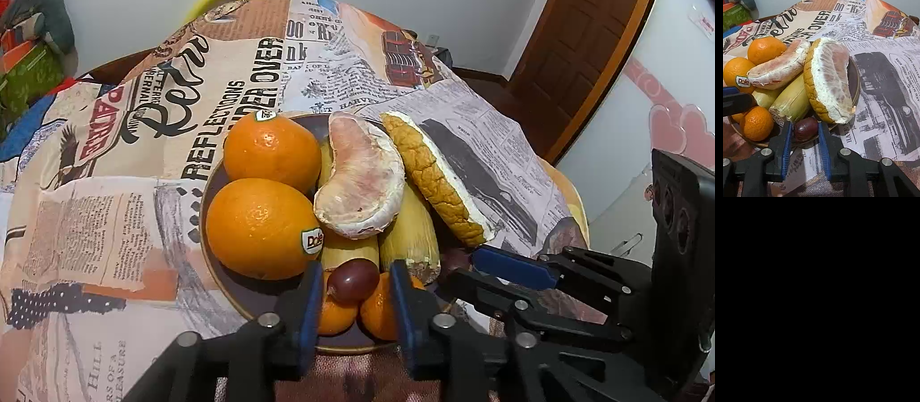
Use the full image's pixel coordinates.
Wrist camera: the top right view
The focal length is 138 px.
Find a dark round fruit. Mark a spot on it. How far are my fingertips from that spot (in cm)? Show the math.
Where the fingertips would meet: at (805, 131), depth ≈ 12.9 cm
Dark round fruit: at (806, 128), depth ≈ 12.2 cm
Ahead = object depth - fingertip depth = 12.2 - 12.9 = -0.7 cm
Right of the fingertips ≈ 0.1 cm
Down from the fingertips ≈ -0.4 cm
Distance = √(ahead² + right² + down²) = √((-0.7)² + 0.1² + (-0.4)²) = 0.8 cm
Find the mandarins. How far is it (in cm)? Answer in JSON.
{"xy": [757, 123], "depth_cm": 12.7}
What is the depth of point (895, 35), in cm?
26.2
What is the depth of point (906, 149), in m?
0.11
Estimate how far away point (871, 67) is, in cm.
19.0
